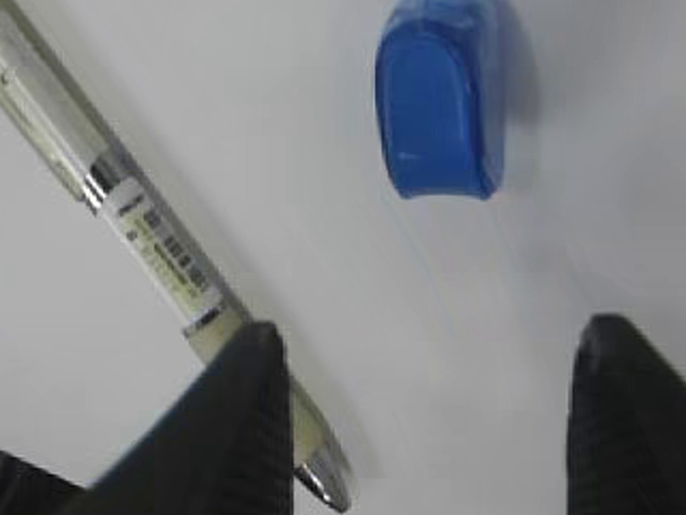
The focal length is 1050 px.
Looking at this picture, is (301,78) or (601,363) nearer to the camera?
(601,363)

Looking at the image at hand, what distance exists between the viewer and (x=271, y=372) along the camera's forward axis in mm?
108

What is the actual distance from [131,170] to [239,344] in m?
0.13

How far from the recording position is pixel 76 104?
0.757 ft

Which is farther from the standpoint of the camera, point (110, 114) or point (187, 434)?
point (110, 114)

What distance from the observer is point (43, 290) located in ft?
0.84

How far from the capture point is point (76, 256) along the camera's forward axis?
25.1 cm

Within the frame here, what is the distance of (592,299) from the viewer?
22.0 cm

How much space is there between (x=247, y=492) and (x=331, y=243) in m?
0.13

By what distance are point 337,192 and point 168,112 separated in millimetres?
41

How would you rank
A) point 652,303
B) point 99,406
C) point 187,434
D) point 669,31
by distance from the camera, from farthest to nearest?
1. point 99,406
2. point 652,303
3. point 669,31
4. point 187,434

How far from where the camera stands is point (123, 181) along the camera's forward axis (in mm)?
233

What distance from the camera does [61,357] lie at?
26.4 cm

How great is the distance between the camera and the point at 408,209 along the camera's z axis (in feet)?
0.73

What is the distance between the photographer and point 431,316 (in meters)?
0.23

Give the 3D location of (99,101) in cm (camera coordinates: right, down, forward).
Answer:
(-5.3, -3.4, 23.3)

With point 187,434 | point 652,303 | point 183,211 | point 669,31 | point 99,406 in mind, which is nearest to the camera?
point 187,434

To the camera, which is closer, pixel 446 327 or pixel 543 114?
pixel 543 114

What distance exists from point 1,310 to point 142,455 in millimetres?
183

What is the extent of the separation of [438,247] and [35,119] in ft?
0.29

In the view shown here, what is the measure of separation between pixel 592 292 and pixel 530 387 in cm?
2.7

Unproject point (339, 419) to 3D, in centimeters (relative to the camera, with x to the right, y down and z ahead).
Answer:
(0.0, 3.7, 24.9)

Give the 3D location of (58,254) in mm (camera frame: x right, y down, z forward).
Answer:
(-65, -1, 252)
